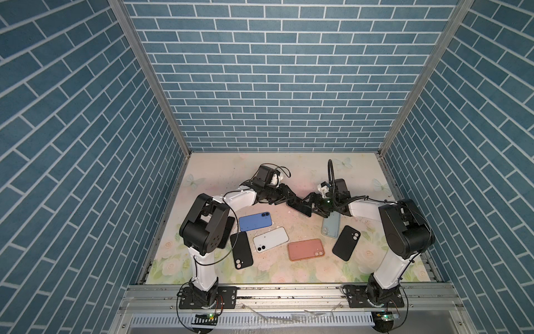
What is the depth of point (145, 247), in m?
0.876
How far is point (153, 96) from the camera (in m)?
0.948
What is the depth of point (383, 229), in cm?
54.0
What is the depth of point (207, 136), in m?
1.191
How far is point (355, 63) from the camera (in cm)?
87.5
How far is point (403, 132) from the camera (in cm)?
107.3
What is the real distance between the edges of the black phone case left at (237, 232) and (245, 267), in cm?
14.4
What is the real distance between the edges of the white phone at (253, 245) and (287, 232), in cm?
15.3
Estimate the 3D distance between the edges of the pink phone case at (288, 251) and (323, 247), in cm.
15.5
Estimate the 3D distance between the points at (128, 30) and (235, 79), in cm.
41.6
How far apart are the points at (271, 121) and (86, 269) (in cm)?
91.5
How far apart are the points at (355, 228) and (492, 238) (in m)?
0.437
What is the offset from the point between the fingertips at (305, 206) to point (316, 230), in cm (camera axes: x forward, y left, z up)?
-3.3, -4.6, -10.2
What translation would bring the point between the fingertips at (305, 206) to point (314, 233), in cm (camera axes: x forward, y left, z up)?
-4.6, -3.2, -11.4
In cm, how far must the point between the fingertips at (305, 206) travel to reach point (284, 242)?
19.1
